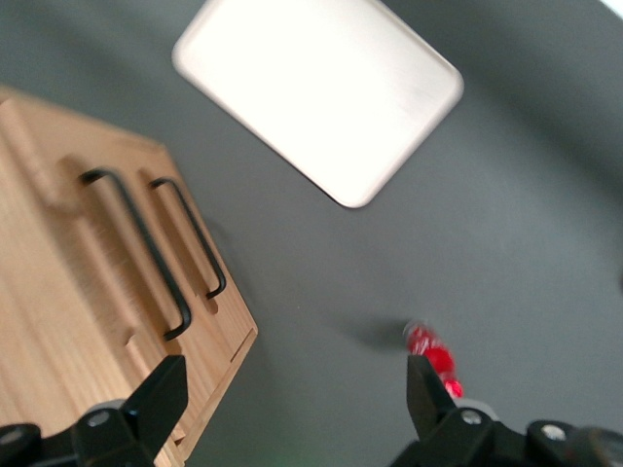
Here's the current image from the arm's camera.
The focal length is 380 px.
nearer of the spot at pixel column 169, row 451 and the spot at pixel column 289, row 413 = spot at pixel column 169, row 451
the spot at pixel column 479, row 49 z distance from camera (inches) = 23
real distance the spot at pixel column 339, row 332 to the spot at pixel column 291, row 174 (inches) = 11
